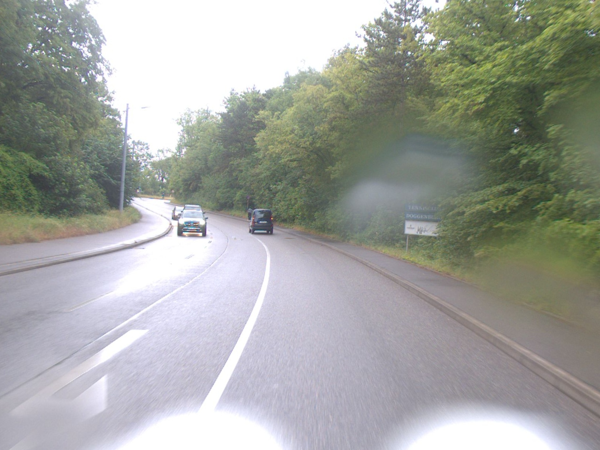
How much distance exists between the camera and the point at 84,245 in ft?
87.1

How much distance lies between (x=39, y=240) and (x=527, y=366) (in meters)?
21.9

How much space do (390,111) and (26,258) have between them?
64.5 feet

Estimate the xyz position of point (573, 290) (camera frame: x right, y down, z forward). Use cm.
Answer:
(469, 107, 1067)

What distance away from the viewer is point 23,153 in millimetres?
33443

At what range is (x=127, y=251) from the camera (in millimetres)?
26028

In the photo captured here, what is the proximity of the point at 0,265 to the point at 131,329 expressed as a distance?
886 cm

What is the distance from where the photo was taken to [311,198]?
169ft

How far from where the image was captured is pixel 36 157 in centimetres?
3350

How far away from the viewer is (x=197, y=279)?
16105mm

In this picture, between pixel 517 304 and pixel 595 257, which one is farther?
pixel 517 304

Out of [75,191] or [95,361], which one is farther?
[75,191]

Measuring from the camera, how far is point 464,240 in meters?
17.8

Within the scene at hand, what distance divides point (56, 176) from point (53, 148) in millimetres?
2399

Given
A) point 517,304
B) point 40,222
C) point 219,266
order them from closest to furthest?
point 517,304 < point 219,266 < point 40,222

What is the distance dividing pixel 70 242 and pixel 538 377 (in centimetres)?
2365

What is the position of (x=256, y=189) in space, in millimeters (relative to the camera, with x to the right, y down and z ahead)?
(-4828, -3814, 71386)

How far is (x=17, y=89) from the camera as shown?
41.9 m

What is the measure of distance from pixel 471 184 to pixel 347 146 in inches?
595

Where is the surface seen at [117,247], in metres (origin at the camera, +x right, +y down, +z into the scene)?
(-7.60, 0.90, 27.01)

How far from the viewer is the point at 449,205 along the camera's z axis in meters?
19.4

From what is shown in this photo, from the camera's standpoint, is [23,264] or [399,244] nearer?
[23,264]

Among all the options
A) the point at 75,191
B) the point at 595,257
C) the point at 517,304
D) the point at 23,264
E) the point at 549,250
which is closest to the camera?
the point at 595,257
